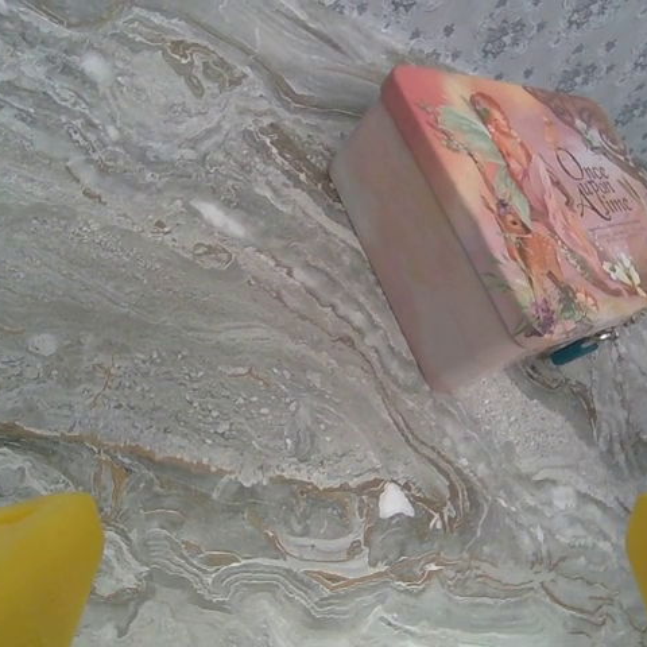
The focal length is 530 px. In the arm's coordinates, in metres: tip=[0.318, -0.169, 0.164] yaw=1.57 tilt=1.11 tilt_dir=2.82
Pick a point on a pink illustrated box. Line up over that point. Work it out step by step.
Pink illustrated box: pixel (515, 232)
Going straight down, the gripper lands at: (160, 596)
Offset right in the picture: about 0.130 m
Offset up in the picture: about 0.173 m
Picture right, in the arm's axes = (cos(yaw), sin(yaw)) = (cos(1.57), sin(1.57)) = (0.001, 1.000)
Picture up, in the arm's axes = (-sin(yaw), cos(yaw)) = (-1.000, 0.001)
Move = offset right * picture right + offset up * picture up = 0.130 * (0.001, 1.000) + 0.173 * (-1.000, 0.001) = (-0.173, 0.130) m
New position = tip + move = (0.318, -0.169) + (-0.173, 0.130) = (0.145, -0.039) m
Distance to move = sqrt((-0.173)^2 + 0.130^2) = 0.216 m
Already lined up (within 0.02 m)? 0.216 >= 0.02, so no
